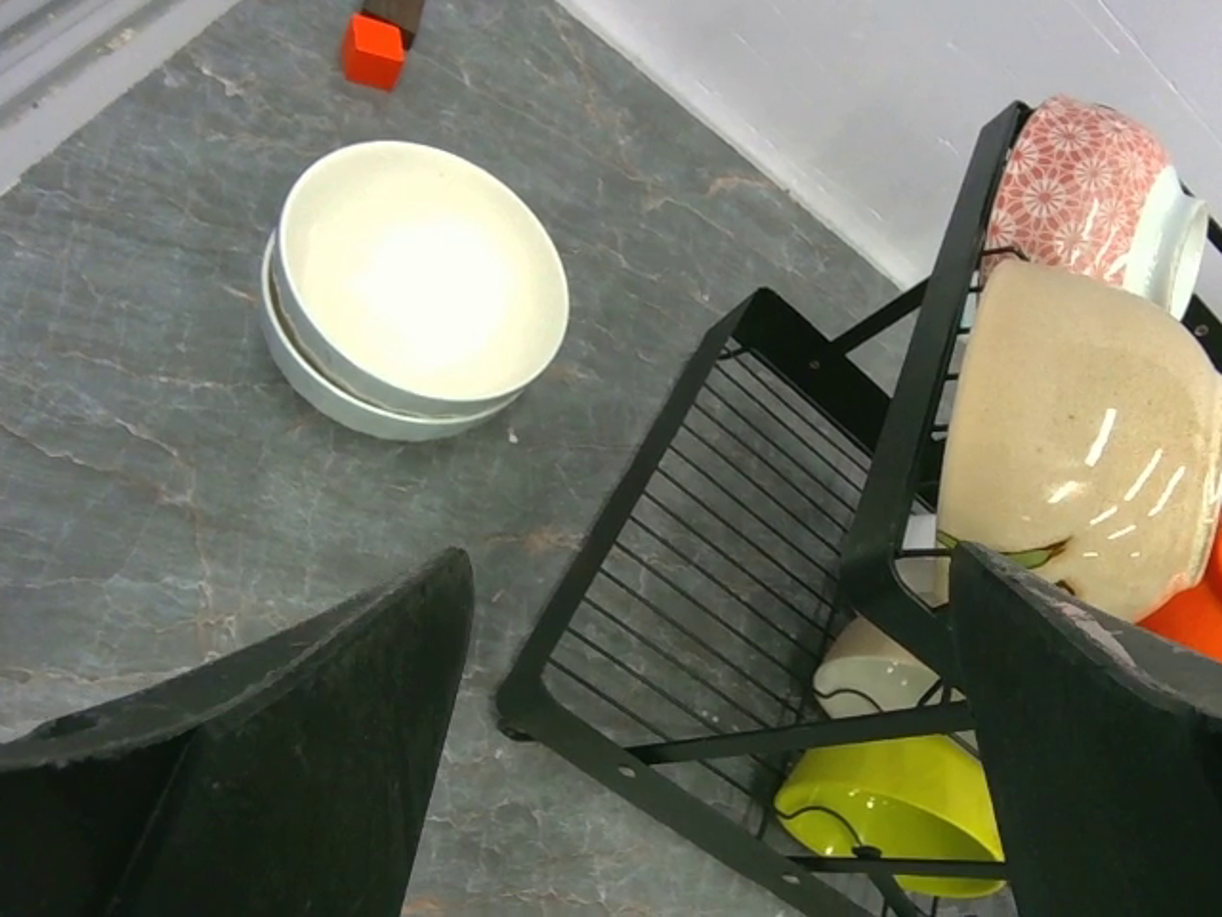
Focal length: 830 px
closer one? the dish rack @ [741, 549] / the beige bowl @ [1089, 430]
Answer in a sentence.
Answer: Checking the dish rack @ [741, 549] against the beige bowl @ [1089, 430], the one with less depth is the beige bowl.
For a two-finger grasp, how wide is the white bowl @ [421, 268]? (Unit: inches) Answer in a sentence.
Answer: Width-wise, the white bowl @ [421, 268] comes in at 5 in.
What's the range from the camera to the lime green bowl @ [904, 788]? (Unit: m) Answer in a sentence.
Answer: Measured from the camera, the lime green bowl @ [904, 788] is 0.37 m away.
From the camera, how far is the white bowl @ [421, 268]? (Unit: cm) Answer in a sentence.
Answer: From the lens, the white bowl @ [421, 268] is about 34 cm away.
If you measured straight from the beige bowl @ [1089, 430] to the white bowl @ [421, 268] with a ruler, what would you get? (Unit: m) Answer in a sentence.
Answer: The beige bowl @ [1089, 430] and the white bowl @ [421, 268] are 0.27 m apart.
